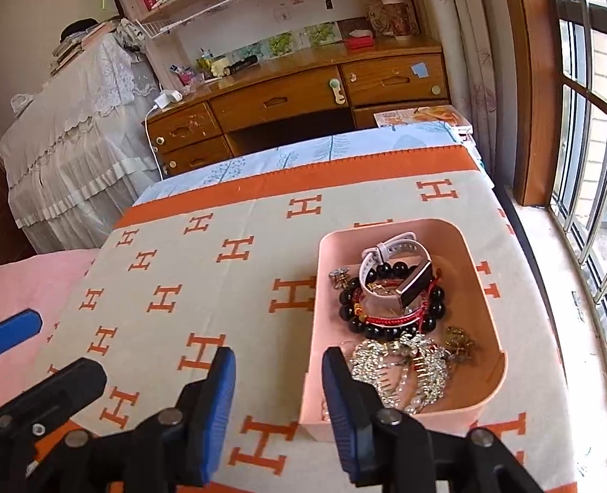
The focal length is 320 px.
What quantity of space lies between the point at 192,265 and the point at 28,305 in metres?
0.860

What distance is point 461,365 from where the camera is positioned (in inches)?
8.02

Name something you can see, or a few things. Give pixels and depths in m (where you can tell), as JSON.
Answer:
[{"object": "white watch band", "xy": [392, 247]}, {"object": "pink tray", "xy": [459, 287], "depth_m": 0.252}, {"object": "wooden desk", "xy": [293, 106], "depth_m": 1.030}, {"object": "black bead bracelet", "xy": [387, 333]}]

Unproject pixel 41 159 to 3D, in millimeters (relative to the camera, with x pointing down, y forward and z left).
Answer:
(-554, 1337, 1491)

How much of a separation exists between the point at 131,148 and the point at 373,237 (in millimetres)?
1319

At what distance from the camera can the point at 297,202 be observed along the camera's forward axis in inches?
17.07

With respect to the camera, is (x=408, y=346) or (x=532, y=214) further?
(x=532, y=214)

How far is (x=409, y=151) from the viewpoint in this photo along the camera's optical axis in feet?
1.497

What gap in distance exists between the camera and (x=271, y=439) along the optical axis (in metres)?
0.209

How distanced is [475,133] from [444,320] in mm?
936

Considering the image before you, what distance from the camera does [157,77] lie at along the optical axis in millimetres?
1264

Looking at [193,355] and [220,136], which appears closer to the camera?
[193,355]

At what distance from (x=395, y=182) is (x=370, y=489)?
349 millimetres

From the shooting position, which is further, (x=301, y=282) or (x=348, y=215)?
(x=348, y=215)

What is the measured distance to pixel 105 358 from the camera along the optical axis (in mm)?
318

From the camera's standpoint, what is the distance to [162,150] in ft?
4.021

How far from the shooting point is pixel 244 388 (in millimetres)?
249

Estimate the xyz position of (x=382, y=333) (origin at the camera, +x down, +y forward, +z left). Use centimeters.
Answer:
(6.7, 23.7, -6.2)
